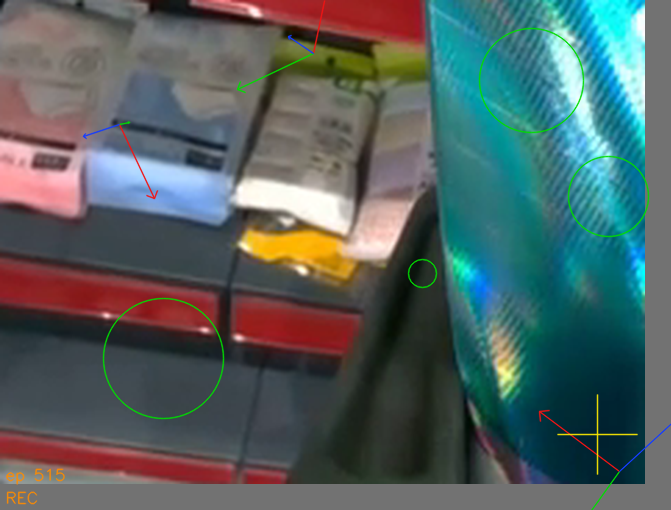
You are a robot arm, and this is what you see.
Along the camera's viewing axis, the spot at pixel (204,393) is 119.0 cm out.
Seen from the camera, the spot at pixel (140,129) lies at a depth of 82.9 cm.
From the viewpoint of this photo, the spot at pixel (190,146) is 82.2 cm away.
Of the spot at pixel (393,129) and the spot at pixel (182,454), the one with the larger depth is the spot at pixel (182,454).
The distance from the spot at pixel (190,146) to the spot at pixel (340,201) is 13.6 cm.
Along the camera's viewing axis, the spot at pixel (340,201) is 80.5 cm out.
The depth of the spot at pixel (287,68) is 89.5 cm.
